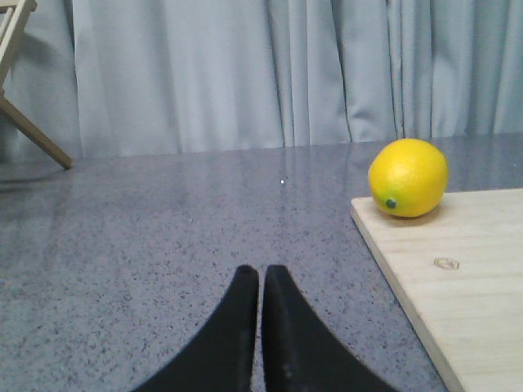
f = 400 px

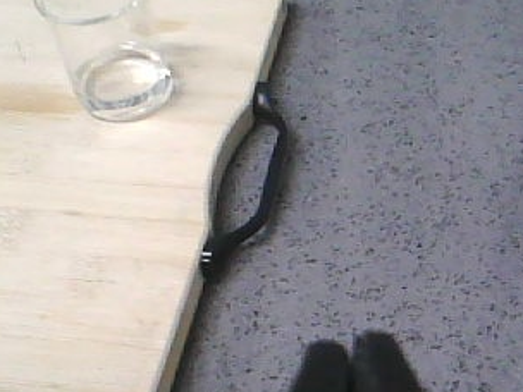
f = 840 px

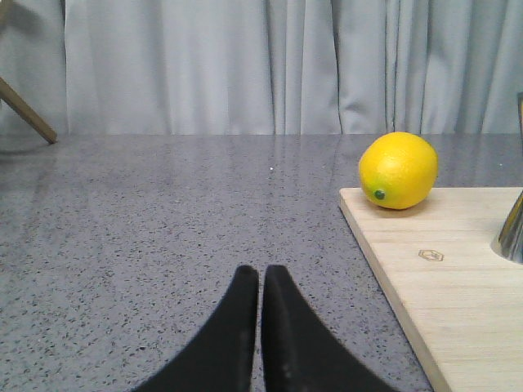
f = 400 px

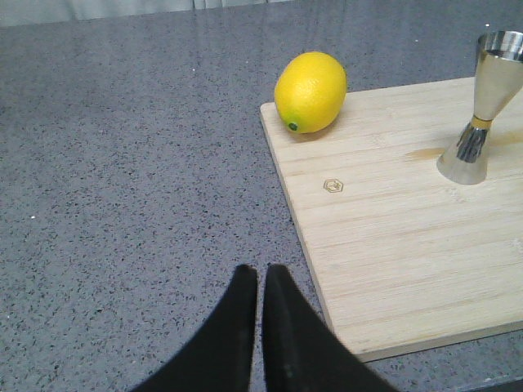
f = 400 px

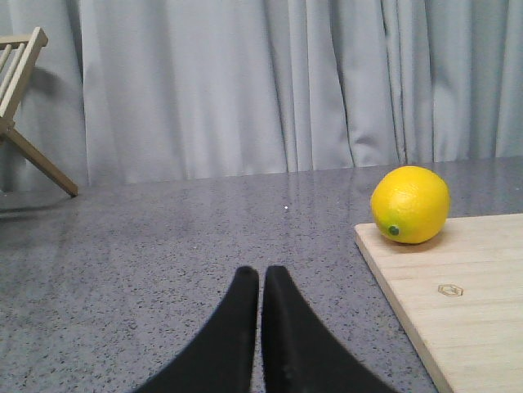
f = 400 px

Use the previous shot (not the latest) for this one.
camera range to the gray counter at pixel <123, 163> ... 400 mm
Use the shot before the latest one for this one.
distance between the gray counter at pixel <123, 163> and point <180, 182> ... 68 mm
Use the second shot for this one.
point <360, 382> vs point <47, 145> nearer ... point <360, 382>
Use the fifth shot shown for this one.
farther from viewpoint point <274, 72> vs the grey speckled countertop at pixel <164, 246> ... point <274, 72>
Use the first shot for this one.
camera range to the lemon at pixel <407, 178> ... 339 mm
